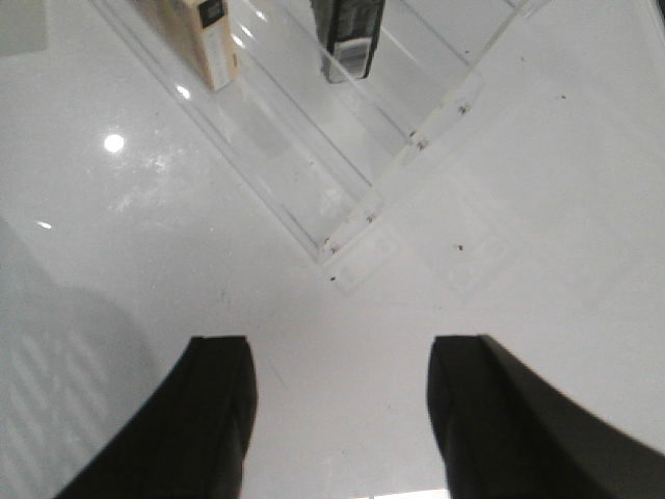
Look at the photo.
What is the distance between the camera and point column 260, row 208 (cm)? Reply in plain English. The camera's distance to point column 260, row 208 comes out to 34.8 cm.
Calculate the distance from point column 322, row 179 to point column 69, row 455. Answer in cm. Reply in plain English. The straight-line distance between point column 322, row 179 and point column 69, row 455 is 22.8 cm.
Along the viewing direction, how far away is point column 144, row 422 (cm)? Reply in plain English. From where the picture was taken, point column 144, row 422 is about 8.5 cm away.
how about point column 322, row 179, is it farther than 17 cm from the camera
(Y/N) Y
